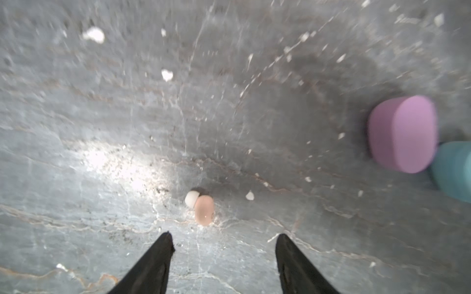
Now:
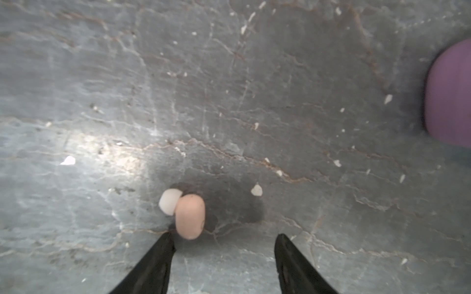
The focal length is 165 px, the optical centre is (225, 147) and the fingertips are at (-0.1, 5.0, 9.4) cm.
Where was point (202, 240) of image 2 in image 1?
[210, 231]
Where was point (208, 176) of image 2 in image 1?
[217, 184]
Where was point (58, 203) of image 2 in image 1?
[121, 196]
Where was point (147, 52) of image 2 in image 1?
[184, 107]
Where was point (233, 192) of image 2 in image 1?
[233, 196]
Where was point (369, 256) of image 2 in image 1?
[341, 256]
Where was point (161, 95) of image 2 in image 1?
[190, 131]
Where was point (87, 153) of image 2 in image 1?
[143, 165]
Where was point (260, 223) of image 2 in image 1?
[252, 220]
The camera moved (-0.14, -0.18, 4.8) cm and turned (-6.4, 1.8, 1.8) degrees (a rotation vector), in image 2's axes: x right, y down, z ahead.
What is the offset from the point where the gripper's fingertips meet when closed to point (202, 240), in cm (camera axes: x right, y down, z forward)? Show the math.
Same point in image 1: (210, 231)
Lens distortion: small, but non-square pixels can throw off triangulation
Estimated depth ≈ 10.2 cm
Right of the camera ≈ -1.4 cm
Down from the camera ≈ 5.4 cm
From the fingertips = (right, down, depth) - fingertips = (-1.4, 5.4, 10.2) - (-0.1, 5.0, 9.4) = (-1.3, 0.4, 0.8) cm
If I closed now, would that point be between the fingertips? maybe
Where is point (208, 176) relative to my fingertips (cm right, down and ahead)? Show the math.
Same point in image 1: (217, 184)
Lens distortion: small, but non-square pixels can throw off triangulation
Estimated depth ≈ 9.3 cm
Right of the camera = (x - centre x) × depth / focal length = (208 - 225) × 9.3 / 165 = -1.0 cm
Down from the camera = (y - centre y) × depth / focal length = (176 - 147) × 9.3 / 165 = 1.6 cm
From the fingertips = (right, down, depth) - fingertips = (-1.0, 1.6, 9.3) - (-0.1, 5.0, 9.4) = (-0.9, -3.4, -0.1) cm
If I closed now, would that point be between the fingertips? no
